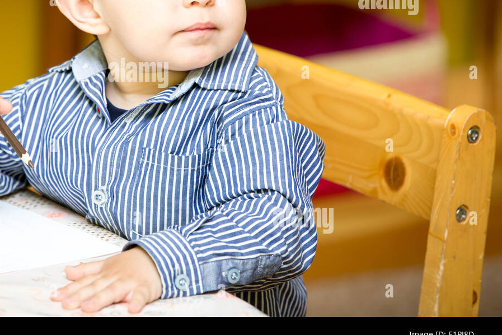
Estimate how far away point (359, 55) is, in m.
2.738
